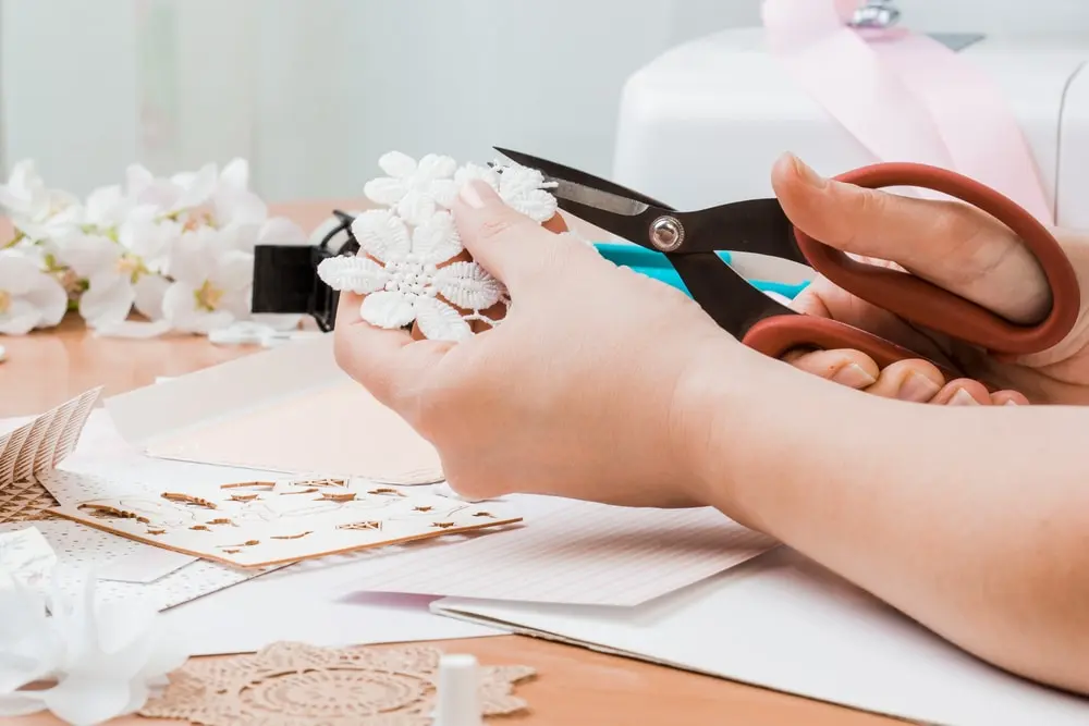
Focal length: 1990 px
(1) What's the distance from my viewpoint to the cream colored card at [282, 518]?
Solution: About 59.3cm
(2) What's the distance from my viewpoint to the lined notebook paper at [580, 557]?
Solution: About 56.0cm
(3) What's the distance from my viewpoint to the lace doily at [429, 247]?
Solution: About 61.1cm
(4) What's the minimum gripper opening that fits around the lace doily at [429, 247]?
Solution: About 6.5cm
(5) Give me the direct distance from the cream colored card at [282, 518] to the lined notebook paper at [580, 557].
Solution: About 9.5cm
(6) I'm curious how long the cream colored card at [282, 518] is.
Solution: About 13.7cm
